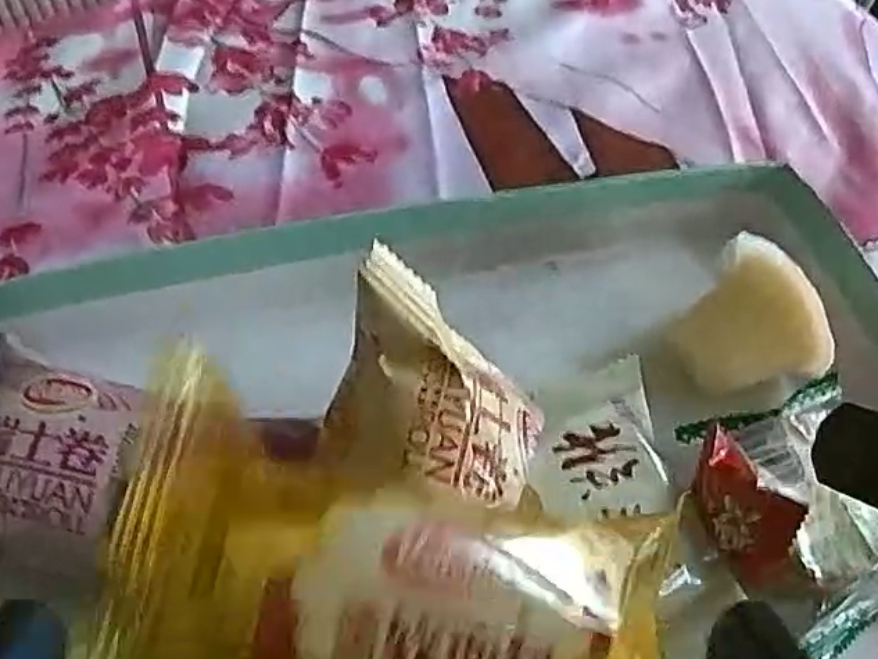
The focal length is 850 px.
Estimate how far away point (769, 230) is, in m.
0.282
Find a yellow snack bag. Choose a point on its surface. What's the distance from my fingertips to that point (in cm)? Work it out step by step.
Where the fingertips would meet: pixel (379, 599), depth ≈ 13.1 cm
Yellow snack bag: pixel (419, 403), depth ≈ 17.2 cm
Ahead = object depth - fingertip depth = 17.2 - 13.1 = 4.1 cm
Right of the fingertips ≈ 0.8 cm
Down from the fingertips ≈ -3.0 cm
Straight-line distance = √(ahead² + right² + down²) = √(4.1² + 0.8² + (-3.0)²) = 5.1 cm
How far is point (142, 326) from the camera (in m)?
0.238
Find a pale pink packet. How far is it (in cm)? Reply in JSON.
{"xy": [25, 484], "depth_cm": 17.9}
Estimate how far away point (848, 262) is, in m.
0.258
